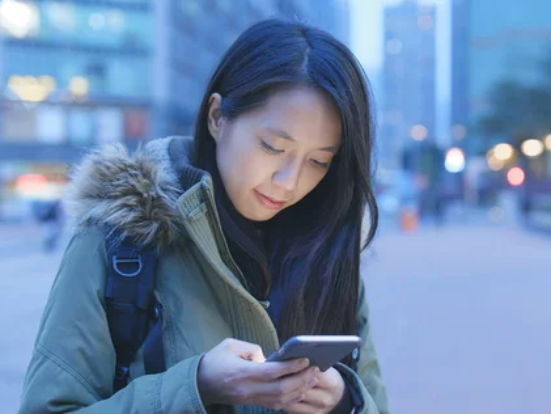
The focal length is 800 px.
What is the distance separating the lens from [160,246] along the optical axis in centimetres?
160

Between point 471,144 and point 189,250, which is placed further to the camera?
point 471,144

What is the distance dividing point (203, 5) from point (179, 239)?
51.3 meters

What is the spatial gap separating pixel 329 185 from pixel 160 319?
589 millimetres

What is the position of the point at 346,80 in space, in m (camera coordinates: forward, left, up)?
(1.70, -0.15, 0.27)

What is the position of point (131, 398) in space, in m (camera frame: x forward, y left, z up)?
(1.44, 0.26, -0.34)

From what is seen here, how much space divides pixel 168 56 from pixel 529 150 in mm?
20919

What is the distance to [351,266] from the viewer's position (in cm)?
190

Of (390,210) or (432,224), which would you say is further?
(390,210)

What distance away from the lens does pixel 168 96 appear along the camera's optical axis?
46.5 meters

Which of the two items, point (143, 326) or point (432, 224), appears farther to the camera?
point (432, 224)

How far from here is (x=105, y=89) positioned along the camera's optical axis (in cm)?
4556

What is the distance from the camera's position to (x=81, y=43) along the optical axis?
4528 centimetres

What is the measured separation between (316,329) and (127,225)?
1.75 feet

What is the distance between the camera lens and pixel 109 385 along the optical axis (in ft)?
4.98

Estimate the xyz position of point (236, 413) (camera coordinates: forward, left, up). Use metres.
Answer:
(1.63, 0.08, -0.42)

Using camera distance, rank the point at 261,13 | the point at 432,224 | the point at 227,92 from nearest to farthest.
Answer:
the point at 227,92 → the point at 432,224 → the point at 261,13

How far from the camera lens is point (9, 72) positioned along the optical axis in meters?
43.5

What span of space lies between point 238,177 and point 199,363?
0.46 meters

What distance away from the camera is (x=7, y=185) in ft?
144

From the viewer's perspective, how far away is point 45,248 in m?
21.1

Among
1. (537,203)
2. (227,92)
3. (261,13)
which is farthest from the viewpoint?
(261,13)

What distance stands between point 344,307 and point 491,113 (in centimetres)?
5819
